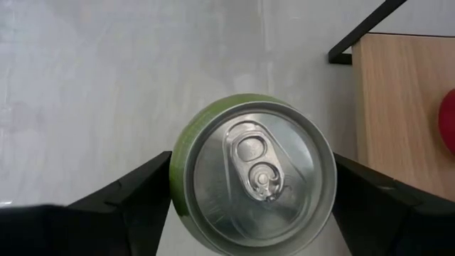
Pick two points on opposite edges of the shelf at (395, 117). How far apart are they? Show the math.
Real size ≈ 6.1 cm
Endpoints: (357, 117), (437, 117)
Size in pixels = 437 - 357 = 80 px
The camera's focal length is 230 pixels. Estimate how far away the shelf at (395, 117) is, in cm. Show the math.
Distance = focal length × real size / size in pixels = 230 × 6.1 / 80 = 17.5 cm
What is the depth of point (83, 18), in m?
0.212
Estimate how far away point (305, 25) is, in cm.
22.8
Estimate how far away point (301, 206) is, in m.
0.087
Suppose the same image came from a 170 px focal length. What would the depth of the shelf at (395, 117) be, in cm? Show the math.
Distance = focal length × real size / size in pixels = 170 × 6.1 / 80 = 13.0 cm
